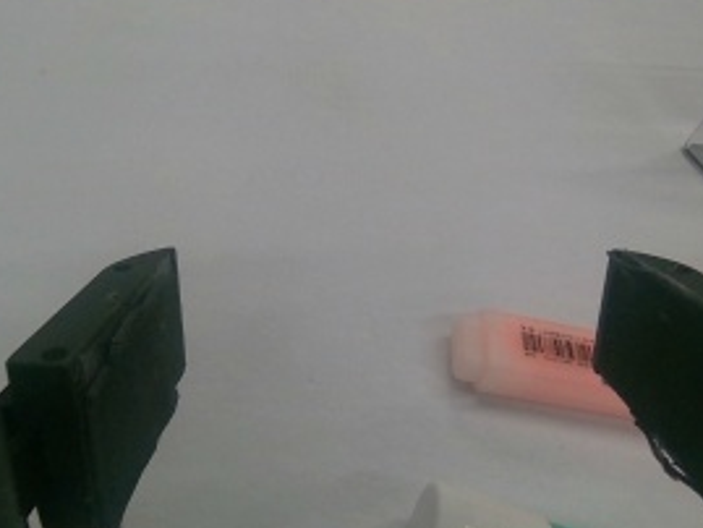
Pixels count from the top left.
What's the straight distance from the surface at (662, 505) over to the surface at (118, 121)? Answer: 21.9 centimetres
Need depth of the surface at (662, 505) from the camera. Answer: 15.7 centimetres
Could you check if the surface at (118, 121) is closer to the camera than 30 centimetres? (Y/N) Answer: Y
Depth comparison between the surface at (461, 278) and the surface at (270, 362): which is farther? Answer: The surface at (461, 278)
